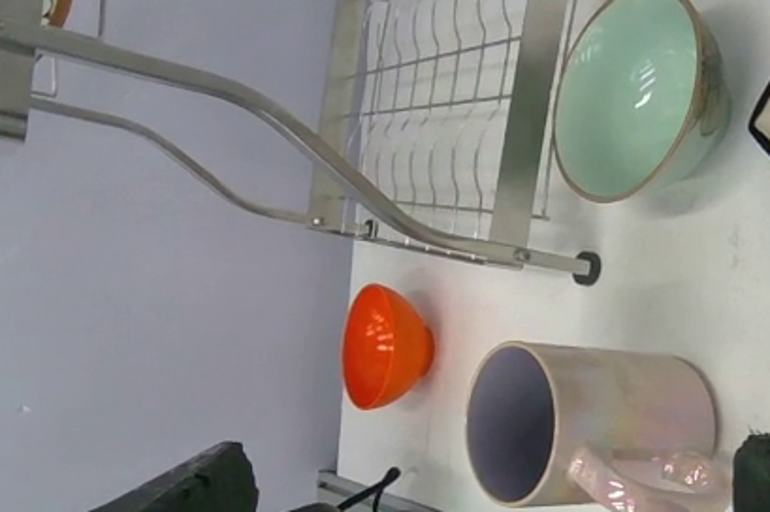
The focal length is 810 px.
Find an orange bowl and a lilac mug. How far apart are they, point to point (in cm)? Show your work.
Orange bowl: pixel (388, 343), depth ≈ 73.5 cm
Lilac mug: pixel (582, 413), depth ≈ 39.5 cm
Difference across the image ≈ 14.5 cm
Depth difference = 73.5 − 39.5 = 34.0 cm
Total distance = √(difference across the image² + depth difference²) = √(14.5² + 34.0²) = 37.0 cm
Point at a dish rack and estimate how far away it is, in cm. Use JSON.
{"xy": [428, 151], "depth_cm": 77.2}
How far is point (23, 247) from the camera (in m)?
0.787
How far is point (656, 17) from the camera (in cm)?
44.8
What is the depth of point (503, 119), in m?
0.663
